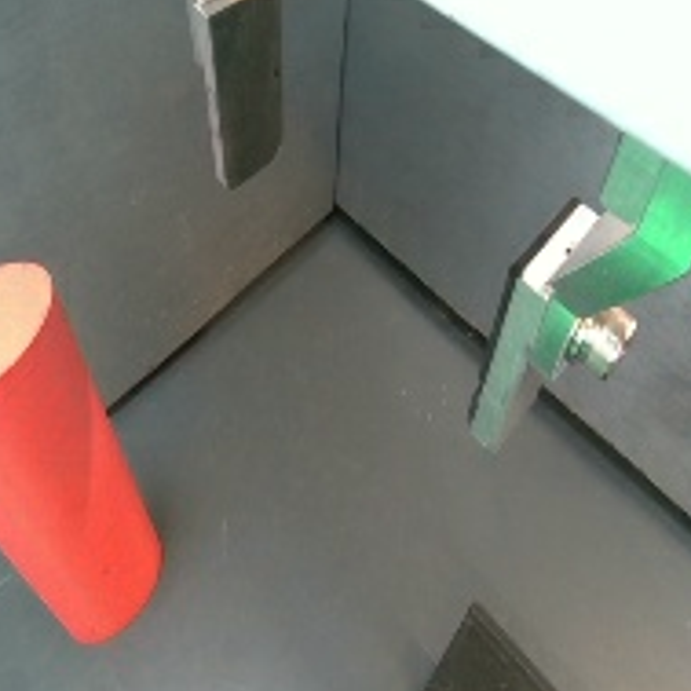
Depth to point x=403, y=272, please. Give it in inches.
15.6
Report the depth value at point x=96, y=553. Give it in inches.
9.1
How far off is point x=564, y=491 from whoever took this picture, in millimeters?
318
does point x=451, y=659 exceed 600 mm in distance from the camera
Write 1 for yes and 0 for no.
0
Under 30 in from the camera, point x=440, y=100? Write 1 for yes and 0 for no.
1
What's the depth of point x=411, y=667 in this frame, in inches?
10.7
